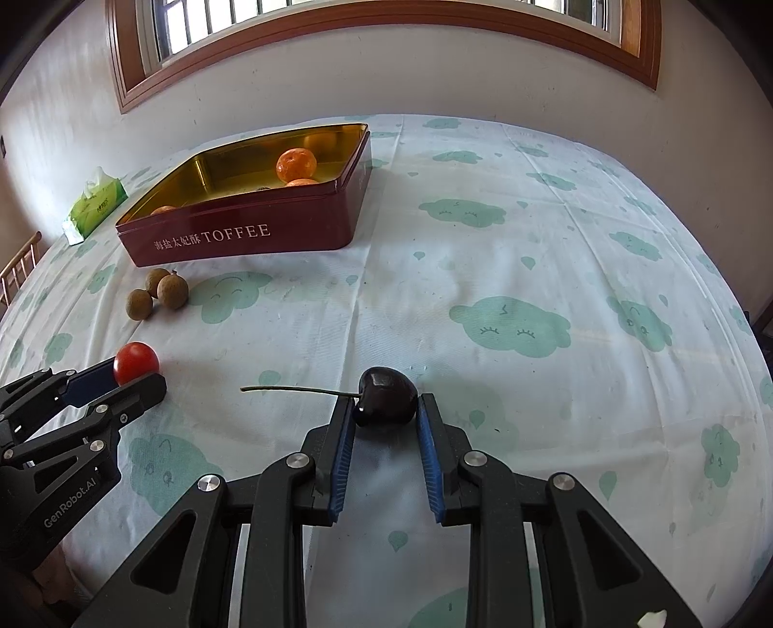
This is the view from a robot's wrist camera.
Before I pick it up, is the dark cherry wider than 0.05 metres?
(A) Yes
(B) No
B

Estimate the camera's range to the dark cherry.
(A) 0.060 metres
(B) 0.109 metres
B

